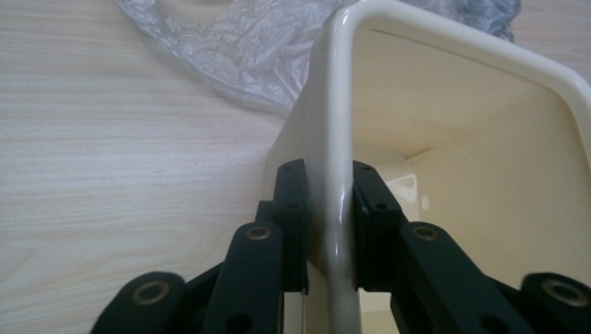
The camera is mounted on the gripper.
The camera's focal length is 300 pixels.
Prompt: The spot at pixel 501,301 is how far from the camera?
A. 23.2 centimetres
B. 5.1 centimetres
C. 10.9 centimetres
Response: B

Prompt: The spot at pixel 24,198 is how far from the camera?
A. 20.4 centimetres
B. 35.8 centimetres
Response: A

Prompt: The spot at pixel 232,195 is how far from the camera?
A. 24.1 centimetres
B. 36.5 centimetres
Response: A

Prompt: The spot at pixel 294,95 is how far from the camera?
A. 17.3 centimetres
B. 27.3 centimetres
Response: B

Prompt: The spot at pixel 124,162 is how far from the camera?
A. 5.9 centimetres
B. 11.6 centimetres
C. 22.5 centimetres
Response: C

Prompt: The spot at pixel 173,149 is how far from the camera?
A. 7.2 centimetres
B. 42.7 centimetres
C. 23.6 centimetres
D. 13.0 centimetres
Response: C

